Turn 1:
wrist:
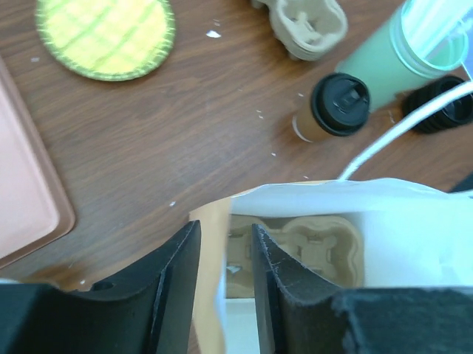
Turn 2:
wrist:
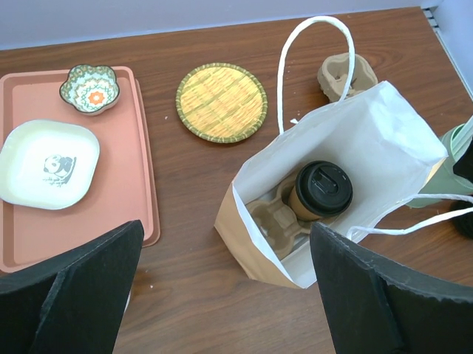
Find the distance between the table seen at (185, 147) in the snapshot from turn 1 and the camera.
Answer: I'd estimate 42.7 cm.
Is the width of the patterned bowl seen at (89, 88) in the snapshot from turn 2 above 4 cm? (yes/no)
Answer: yes
